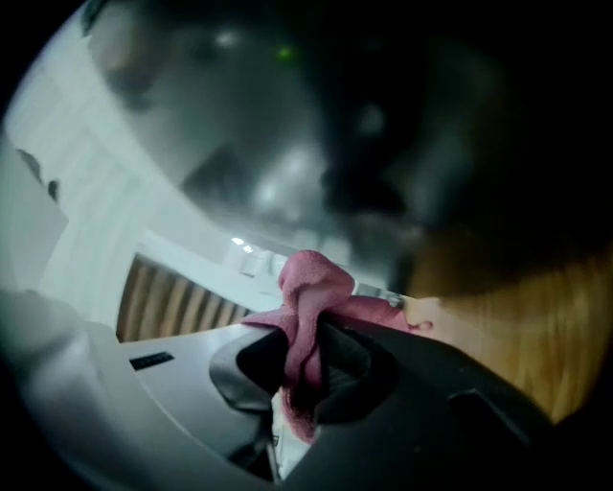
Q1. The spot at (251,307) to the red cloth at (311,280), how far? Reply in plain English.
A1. As the crow flies, the spot at (251,307) to the red cloth at (311,280) is 99.3 centimetres.

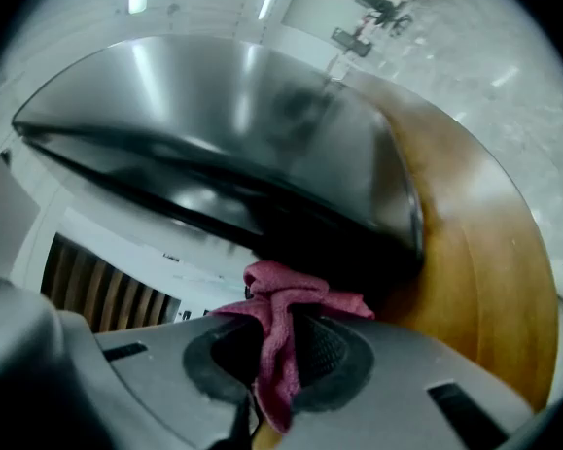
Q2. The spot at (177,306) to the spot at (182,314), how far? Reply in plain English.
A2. As the crow flies, the spot at (177,306) to the spot at (182,314) is 10.9 centimetres.

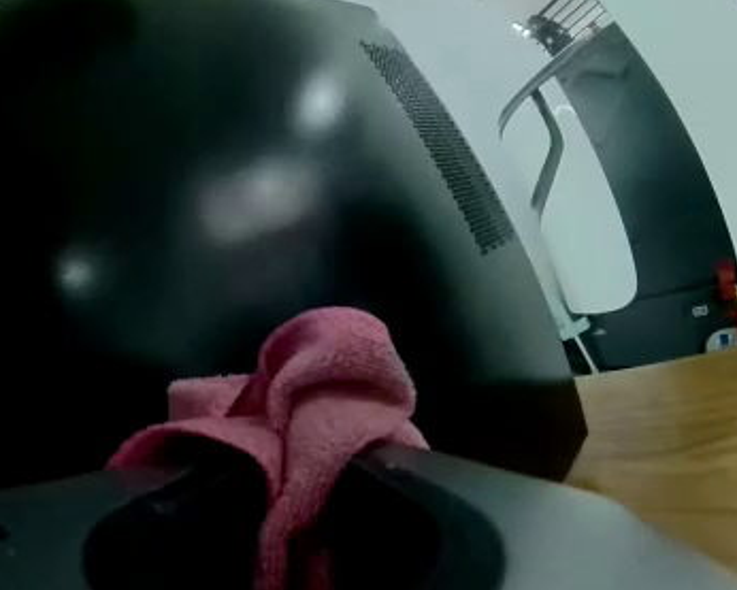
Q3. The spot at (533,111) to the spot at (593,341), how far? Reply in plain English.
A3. As the crow flies, the spot at (533,111) to the spot at (593,341) is 83.7 centimetres.

